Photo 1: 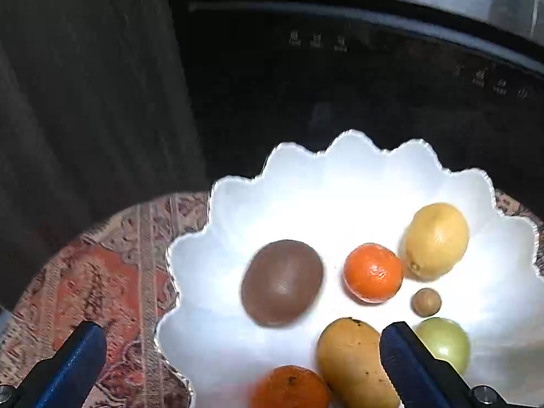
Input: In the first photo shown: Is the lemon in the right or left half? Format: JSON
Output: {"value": "right"}
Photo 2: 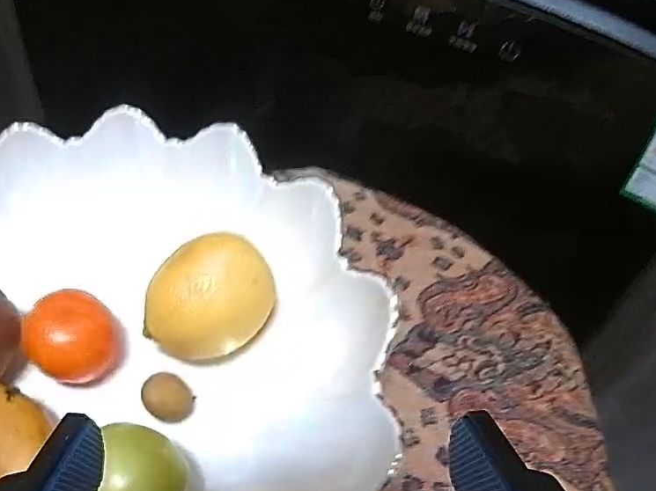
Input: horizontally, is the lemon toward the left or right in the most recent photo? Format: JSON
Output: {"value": "left"}
